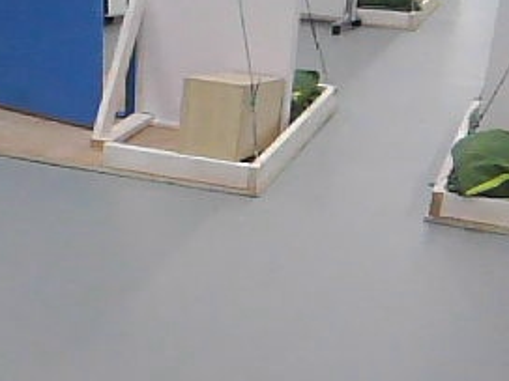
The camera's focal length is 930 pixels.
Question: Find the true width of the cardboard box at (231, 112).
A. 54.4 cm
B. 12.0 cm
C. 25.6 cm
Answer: C.

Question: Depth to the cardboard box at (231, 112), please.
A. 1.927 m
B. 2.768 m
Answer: B.

